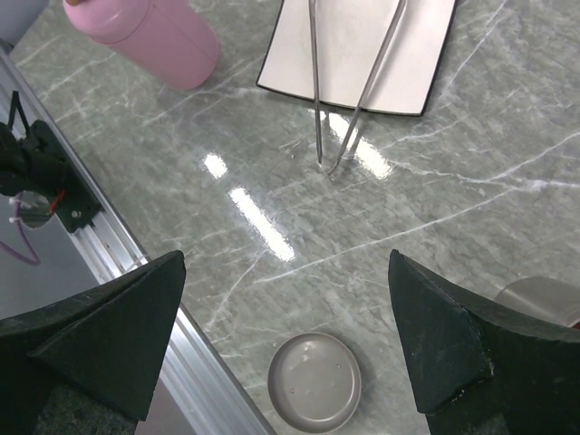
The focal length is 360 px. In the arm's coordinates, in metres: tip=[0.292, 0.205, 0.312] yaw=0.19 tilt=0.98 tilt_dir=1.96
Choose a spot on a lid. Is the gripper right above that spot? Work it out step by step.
Lid: pixel (314, 372)
Going straight down, the gripper lands at: (363, 248)
Error right in the picture ≈ -0.061 m
Error up in the picture ≈ -0.155 m
Picture right, in the arm's axes = (cos(yaw), sin(yaw)) = (cos(0.19), sin(0.19)) = (0.982, 0.189)
Picture up, in the arm's axes = (-sin(yaw), cos(yaw)) = (-0.189, 0.982)
Move = error right × picture right + error up × picture up = -0.061 × (0.982, 0.189) + (-0.155) × (-0.189, 0.982) = (-0.031, -0.164) m
New position = tip + move = (0.292, 0.205) + (-0.031, -0.164) = (0.261, 0.041) m
Length of the move = √((-0.031)² + (-0.164)²) = 0.167 m
Lined up (within 0.02 m)? 0.167 ≥ 0.02, so no
